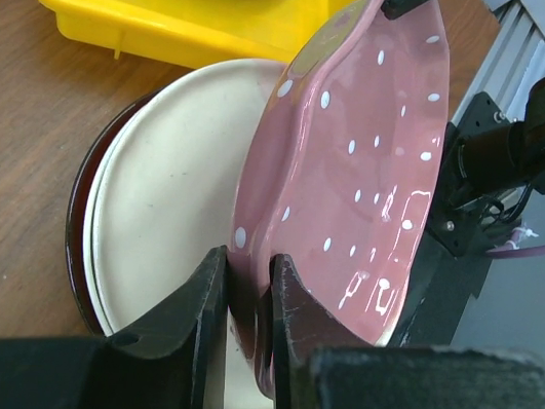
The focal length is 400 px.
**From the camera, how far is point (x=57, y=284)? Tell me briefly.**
Close to 9.3 inches.

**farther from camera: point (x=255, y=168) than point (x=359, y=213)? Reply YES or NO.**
NO

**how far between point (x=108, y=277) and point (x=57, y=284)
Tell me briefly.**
Close to 2.8 inches.

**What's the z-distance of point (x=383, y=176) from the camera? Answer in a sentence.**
The depth is 8.8 inches.

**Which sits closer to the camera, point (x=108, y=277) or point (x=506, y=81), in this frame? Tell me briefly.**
Closer: point (x=108, y=277)

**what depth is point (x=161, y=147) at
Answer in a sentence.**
It's roughly 8.1 inches from the lens.

